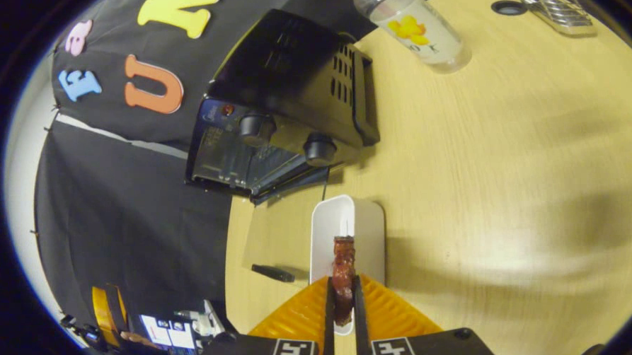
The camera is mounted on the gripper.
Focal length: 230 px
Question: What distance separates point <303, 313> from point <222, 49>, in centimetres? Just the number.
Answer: 67.0

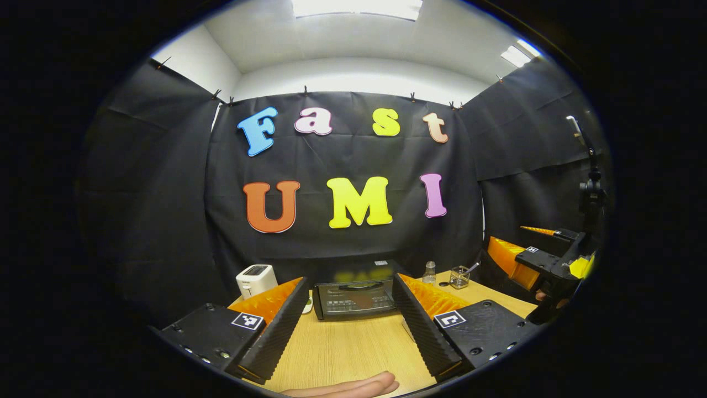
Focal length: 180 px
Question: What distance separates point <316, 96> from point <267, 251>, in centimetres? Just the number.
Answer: 109.3

